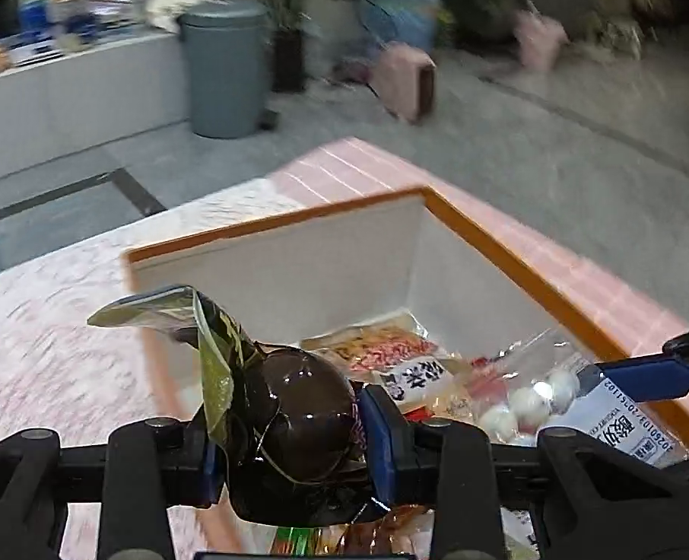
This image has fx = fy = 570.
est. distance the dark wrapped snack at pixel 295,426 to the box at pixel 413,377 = 23 cm
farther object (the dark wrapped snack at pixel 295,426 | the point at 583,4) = The point at 583,4
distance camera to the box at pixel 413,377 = 34 cm
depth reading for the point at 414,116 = 179 cm
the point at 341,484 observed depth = 13 cm
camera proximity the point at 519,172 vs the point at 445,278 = The point at 445,278
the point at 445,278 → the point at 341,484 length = 29 cm
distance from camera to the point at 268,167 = 152 cm
